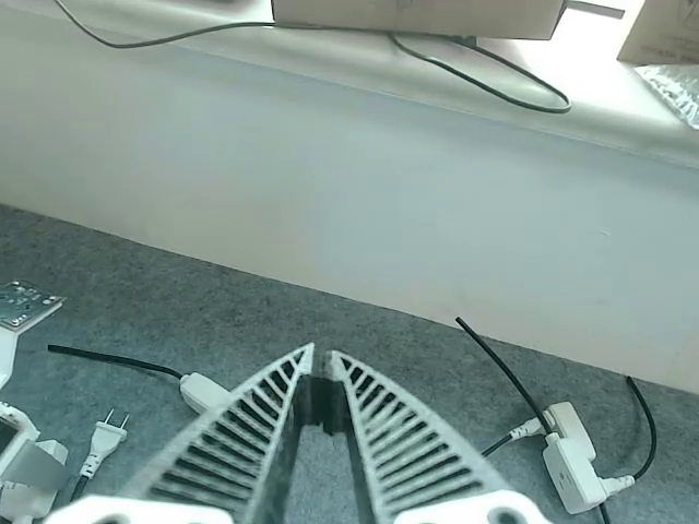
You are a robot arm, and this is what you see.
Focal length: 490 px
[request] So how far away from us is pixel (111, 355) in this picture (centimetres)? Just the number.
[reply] 44.1
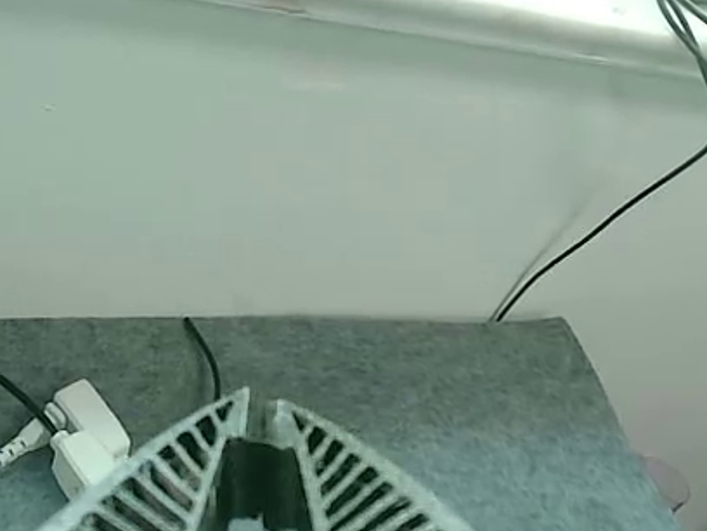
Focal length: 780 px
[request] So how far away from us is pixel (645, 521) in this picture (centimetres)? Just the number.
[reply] 52.8
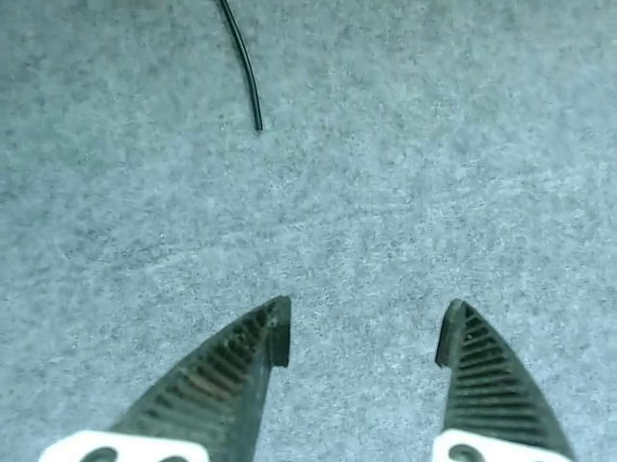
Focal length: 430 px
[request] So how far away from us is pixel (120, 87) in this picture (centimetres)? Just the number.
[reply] 23.3
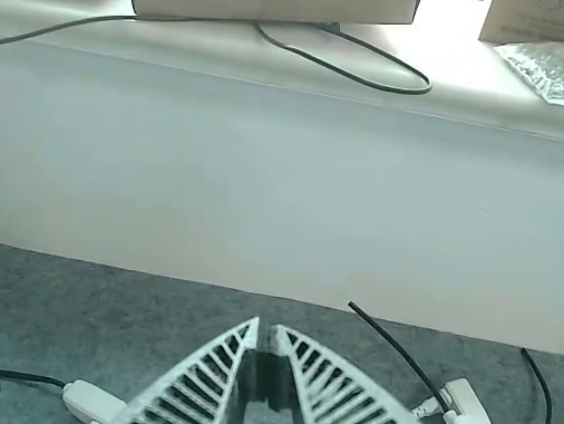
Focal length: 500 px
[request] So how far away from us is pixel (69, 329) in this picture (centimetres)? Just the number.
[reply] 46.8
